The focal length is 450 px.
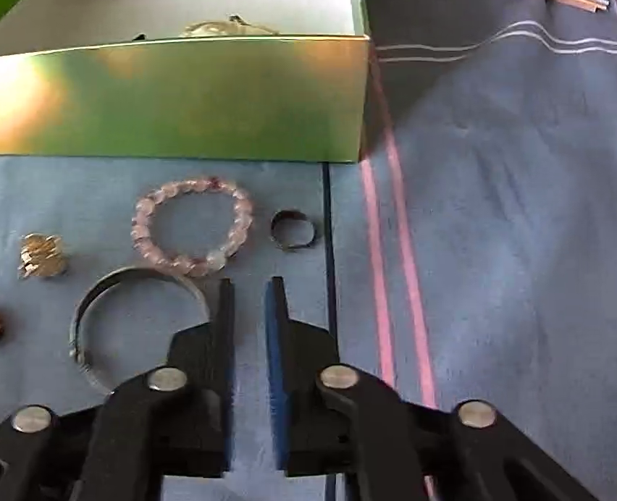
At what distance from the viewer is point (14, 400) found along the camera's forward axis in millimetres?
149

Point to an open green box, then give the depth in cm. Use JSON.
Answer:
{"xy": [144, 103], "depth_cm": 18.5}

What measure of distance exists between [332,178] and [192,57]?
0.09m

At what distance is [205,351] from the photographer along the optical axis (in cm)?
9.1

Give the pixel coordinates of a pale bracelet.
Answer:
(220, 27)

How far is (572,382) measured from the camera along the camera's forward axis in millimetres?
156

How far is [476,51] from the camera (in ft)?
0.86

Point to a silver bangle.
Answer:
[129, 273]

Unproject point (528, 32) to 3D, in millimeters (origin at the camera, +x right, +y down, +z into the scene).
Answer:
(159, -142, 257)

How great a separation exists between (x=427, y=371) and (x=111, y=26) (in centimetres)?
31.9

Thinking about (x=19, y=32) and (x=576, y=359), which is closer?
(x=576, y=359)

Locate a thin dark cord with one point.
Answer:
(329, 259)

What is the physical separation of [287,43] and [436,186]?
9.8cm

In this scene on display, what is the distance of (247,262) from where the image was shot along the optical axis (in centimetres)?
18.8

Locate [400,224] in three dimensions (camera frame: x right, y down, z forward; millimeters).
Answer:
(41, -11, 197)

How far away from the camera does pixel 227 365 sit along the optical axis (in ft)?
0.29

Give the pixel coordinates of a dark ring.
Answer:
(294, 232)

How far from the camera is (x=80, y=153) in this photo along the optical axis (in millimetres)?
217

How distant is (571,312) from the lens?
172 millimetres

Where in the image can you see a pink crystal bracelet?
[144, 226]

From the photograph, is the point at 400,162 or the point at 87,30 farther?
the point at 87,30

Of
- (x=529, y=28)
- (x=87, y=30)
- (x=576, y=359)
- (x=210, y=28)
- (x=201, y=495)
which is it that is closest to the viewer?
(x=201, y=495)

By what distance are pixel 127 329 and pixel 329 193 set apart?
4.28 inches
